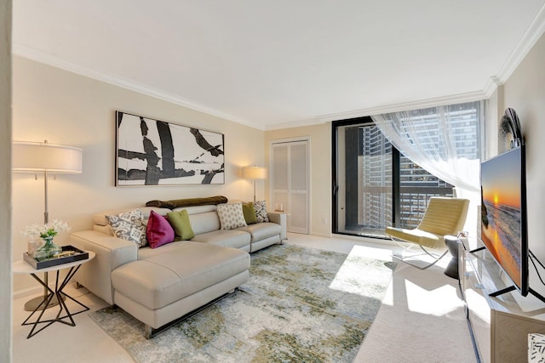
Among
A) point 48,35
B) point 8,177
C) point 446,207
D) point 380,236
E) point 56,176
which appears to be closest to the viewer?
point 8,177

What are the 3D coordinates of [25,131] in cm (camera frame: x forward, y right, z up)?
(242, -244, 50)

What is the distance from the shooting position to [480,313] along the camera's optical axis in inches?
62.1

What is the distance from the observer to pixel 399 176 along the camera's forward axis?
4.37 meters

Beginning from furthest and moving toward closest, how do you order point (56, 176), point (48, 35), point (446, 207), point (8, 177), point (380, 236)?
1. point (380, 236)
2. point (446, 207)
3. point (56, 176)
4. point (48, 35)
5. point (8, 177)

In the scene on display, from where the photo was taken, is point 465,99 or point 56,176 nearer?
point 56,176

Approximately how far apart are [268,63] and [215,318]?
259cm

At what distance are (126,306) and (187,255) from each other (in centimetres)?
61

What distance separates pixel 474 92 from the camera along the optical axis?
11.6 feet

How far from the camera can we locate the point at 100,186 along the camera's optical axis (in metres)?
2.97

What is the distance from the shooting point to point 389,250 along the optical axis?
4055mm

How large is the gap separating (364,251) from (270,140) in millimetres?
3146

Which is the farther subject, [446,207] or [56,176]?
[446,207]

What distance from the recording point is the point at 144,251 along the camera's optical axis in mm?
2598

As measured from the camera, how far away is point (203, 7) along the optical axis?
1.84 metres

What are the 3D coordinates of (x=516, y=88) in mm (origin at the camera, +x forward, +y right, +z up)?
(2584, 2583, 983)

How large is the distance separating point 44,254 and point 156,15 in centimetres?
213

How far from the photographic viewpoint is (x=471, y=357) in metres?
1.66

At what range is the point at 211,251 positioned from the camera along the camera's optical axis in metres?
2.54

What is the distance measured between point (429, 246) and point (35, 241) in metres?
4.19

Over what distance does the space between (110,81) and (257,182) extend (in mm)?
3316

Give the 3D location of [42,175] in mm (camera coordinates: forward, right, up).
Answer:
(2535, -2392, 62)
